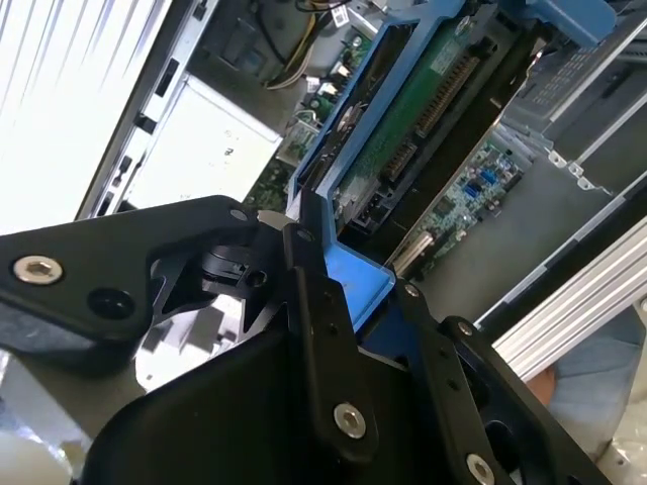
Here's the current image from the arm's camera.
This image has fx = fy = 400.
Depth estimate for the disk at pixel [404, 131], please. I need it in cm.
Roughly 13.4 cm.
How far is pixel [38, 215] from where the picture was taken, in cm?
Maybe 31.6 cm.
Give me the direct distance from the disk at pixel [404, 131] to pixel [426, 110]. I need it in cm.
Close to 0.9 cm.
Next, the distance between pixel [270, 468] and pixel [632, 455]. I need it in cm.
It's about 137.6 cm.
Estimate the distance from the camera to pixel [426, 110]. I need it in cm.
13.0 cm.
Based on this photo, what's the distance between pixel [100, 464] and pixel [268, 449], in cm?
Somewhere around 2.3 cm.
Could you check if pixel [632, 455] is closer to the camera than 200 cm?
Yes.
